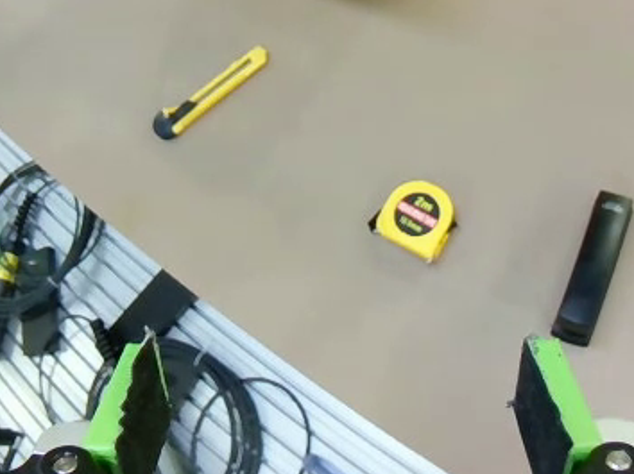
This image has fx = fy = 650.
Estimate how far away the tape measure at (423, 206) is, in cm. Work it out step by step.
True span ≈ 5.8 cm
Edge pixels: (401, 245), (436, 184)
Span in pixels = √((436 − 401)² + (245 − 184)²) = 70 px
Depth = focal length × true span / span in pixels = 650 × 5.8 / 70 = 53.9 cm
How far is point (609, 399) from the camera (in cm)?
45.1
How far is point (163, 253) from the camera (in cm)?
62.9
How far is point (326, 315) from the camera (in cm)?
55.2
